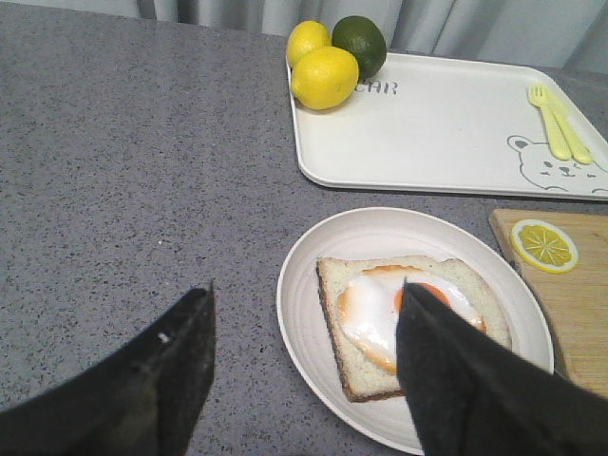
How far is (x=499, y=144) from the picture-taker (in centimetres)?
54.7

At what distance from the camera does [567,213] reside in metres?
0.480

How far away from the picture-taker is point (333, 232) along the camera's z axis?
1.276 feet

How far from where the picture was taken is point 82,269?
34.6cm

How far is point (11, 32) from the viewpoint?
55.2cm

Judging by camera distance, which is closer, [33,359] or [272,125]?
[33,359]

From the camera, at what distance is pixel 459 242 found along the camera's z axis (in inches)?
15.58

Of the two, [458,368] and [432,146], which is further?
[432,146]

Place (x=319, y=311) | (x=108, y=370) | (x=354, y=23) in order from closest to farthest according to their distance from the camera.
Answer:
(x=108, y=370) < (x=319, y=311) < (x=354, y=23)

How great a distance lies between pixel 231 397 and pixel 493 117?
0.466 metres

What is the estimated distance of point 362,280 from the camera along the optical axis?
0.347 m

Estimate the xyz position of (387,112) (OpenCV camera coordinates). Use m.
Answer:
(0.098, -0.112, 0.555)

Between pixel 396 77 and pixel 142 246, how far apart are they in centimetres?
40.5

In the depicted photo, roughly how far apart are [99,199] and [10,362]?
0.145 metres

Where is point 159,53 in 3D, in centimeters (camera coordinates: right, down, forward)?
(-17.7, -18.6, 57.0)

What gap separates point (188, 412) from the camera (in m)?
0.093

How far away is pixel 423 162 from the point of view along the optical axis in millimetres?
497

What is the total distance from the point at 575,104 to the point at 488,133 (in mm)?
177

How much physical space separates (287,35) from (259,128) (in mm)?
228

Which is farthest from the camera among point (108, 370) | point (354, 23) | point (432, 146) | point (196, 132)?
point (354, 23)

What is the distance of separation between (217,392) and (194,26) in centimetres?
50.1

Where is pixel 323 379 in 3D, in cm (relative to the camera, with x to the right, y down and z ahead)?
(1.2, 11.4, 30.9)
